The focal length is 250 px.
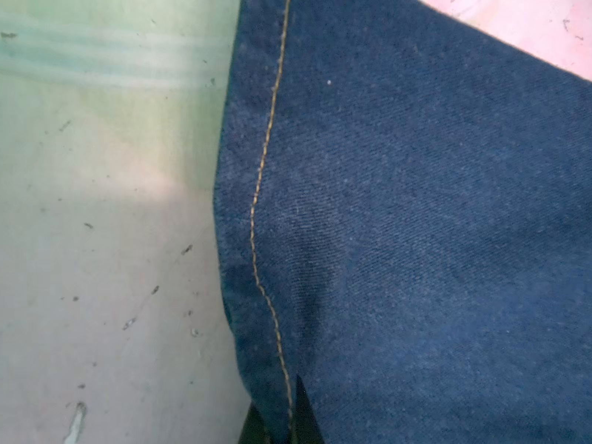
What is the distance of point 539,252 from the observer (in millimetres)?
112

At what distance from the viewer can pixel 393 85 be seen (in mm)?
96

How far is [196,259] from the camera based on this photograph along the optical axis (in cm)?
8.7

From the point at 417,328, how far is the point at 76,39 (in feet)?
0.510

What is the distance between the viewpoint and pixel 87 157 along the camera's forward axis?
0.080 meters

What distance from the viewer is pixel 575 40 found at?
149 millimetres

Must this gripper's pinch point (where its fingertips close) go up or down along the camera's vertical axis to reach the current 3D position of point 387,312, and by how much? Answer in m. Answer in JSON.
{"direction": "up", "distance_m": 0.021}

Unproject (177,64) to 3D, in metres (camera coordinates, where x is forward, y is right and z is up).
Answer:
(0.088, -0.043, 0.052)

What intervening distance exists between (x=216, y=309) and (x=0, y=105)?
0.091 meters

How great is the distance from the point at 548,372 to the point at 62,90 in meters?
0.217

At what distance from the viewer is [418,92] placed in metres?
0.100

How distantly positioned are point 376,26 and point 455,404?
0.470ft

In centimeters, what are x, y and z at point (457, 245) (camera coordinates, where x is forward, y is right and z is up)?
(10.3, 6.4, -0.9)

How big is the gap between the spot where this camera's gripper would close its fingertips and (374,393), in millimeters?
37

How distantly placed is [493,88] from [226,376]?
154 millimetres

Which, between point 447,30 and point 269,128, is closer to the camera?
point 269,128

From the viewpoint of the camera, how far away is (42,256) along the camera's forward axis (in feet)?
0.245

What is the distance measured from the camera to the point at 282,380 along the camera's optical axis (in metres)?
0.076

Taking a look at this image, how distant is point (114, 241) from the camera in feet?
0.265

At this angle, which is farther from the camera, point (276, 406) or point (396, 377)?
point (396, 377)

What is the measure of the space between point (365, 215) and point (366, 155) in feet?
0.067

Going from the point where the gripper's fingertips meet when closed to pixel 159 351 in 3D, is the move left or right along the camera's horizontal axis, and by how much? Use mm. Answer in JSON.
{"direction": "left", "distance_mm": 42}

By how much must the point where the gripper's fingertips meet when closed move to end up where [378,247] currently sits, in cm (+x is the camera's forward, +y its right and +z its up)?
(0.1, 3.6, 4.4)

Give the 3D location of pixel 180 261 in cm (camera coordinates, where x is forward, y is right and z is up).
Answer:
(8.6, -4.1, -1.3)
